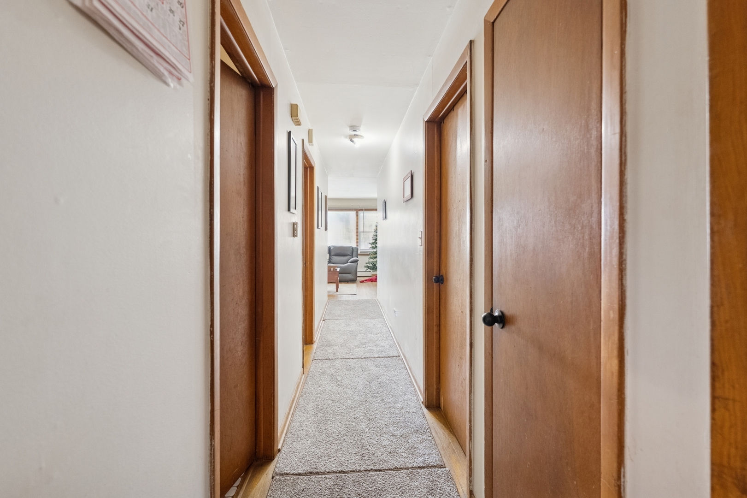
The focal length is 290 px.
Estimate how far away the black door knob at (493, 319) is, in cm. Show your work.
Opposite edges: (482, 319), (505, 319)
Real span ≈ 8.5 cm
Span in the image = 505 - 482 = 23 px
Depth = focal length × real span / span in the image = 290 × 8.5 / 23 = 107.2 cm
